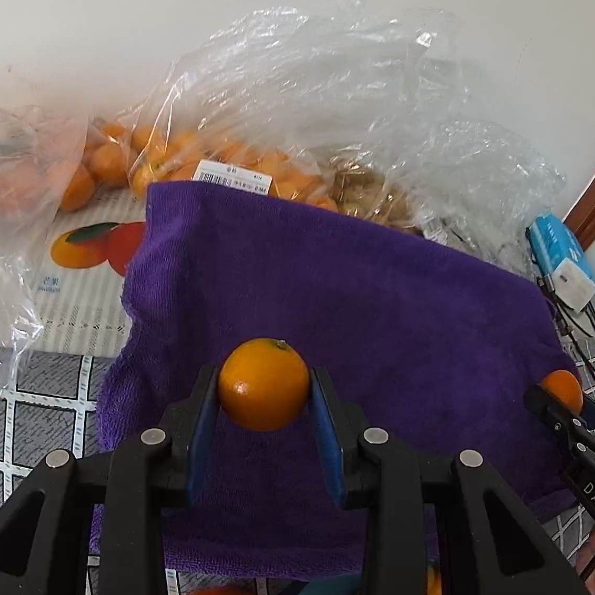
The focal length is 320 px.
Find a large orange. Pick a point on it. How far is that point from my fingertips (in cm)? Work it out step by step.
Where the fingertips would meet: at (262, 377), depth ≈ 13.1 cm
Large orange: at (263, 379), depth ≈ 10.0 cm
Ahead = object depth - fingertip depth = 10.0 - 13.1 = -3.1 cm
Right of the fingertips ≈ 0.1 cm
Down from the fingertips ≈ -0.7 cm
Total distance = sqrt(ahead^2 + right^2 + down^2) = sqrt((-3.1)^2 + 0.1^2 + (-0.7)^2) = 3.2 cm
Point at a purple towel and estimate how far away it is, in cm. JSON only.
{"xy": [424, 334], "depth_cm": 21.0}
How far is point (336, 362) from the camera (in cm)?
18.3
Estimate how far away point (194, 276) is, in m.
0.17
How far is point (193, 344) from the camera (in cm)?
16.3
